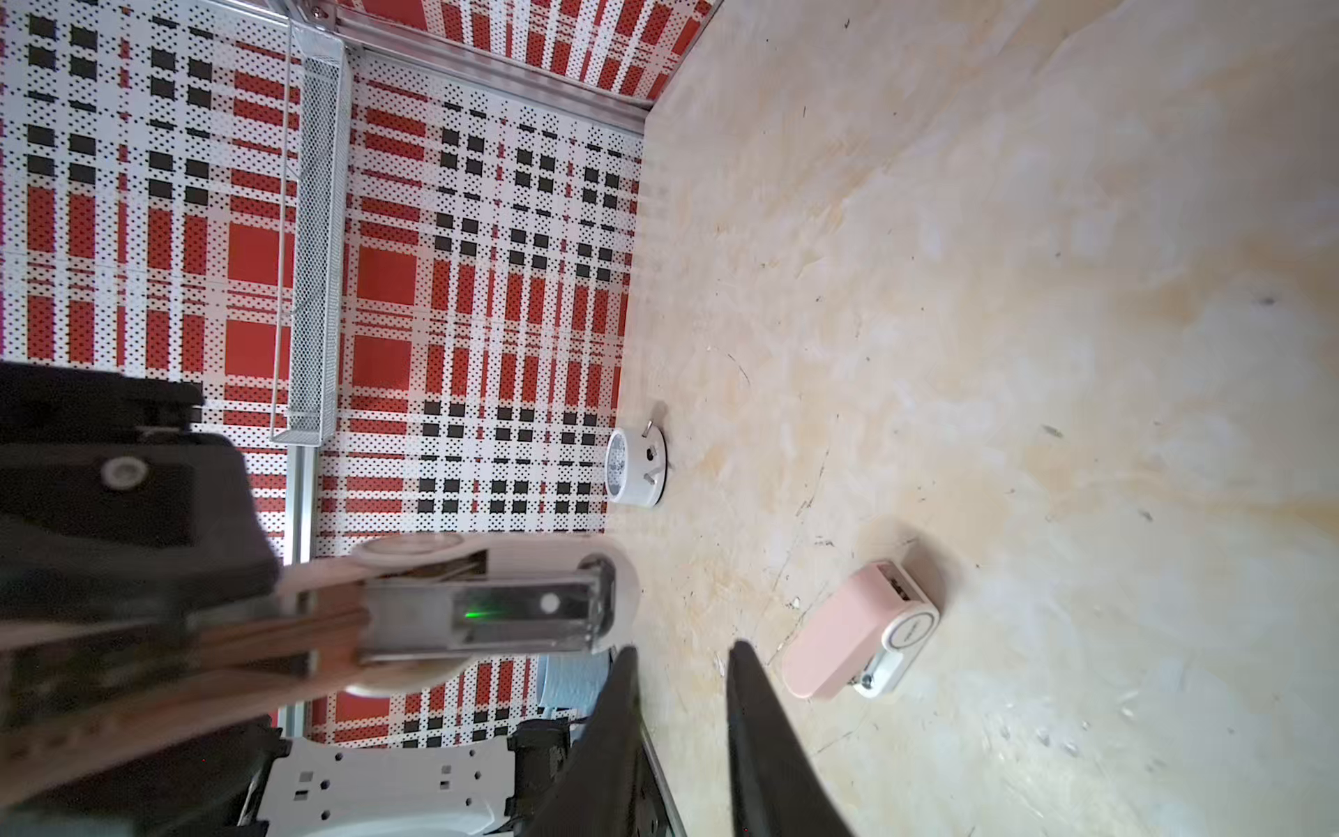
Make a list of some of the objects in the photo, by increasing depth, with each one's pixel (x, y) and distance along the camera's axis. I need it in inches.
- pink stapler: [866, 635]; 7.5 in
- metal mesh shelf: [312, 317]; 24.2 in

